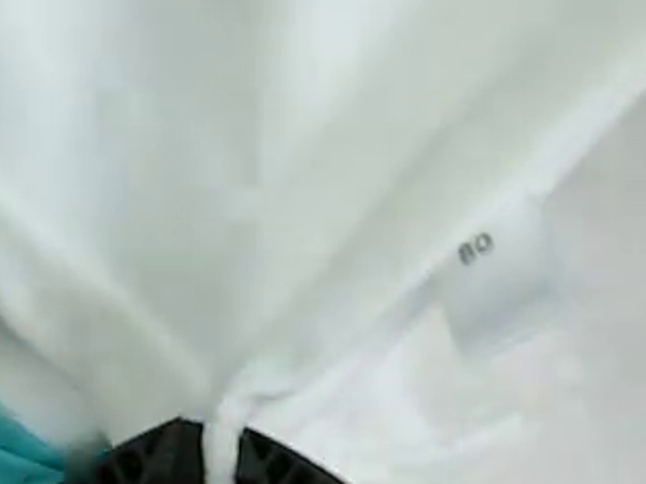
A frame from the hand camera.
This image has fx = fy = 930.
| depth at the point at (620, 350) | 8.1 inches. |
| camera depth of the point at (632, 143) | 7.3 inches. |
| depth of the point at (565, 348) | 8.1 inches. |
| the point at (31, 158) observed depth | 6.4 inches. |
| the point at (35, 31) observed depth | 6.1 inches. |
